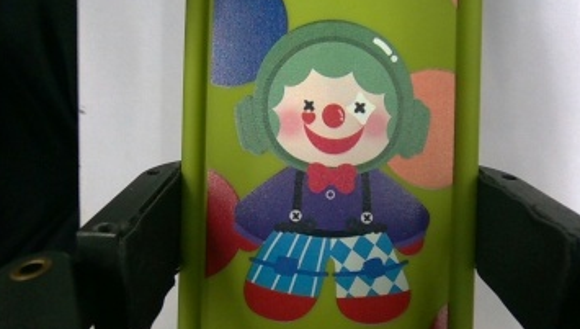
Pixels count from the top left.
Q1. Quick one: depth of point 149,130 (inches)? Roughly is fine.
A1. roughly 6 in

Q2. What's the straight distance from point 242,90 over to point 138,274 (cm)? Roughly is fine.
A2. roughly 4 cm

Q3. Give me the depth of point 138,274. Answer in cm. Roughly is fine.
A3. roughly 5 cm

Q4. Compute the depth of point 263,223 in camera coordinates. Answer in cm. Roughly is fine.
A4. roughly 7 cm

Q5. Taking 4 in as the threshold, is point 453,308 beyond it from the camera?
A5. no

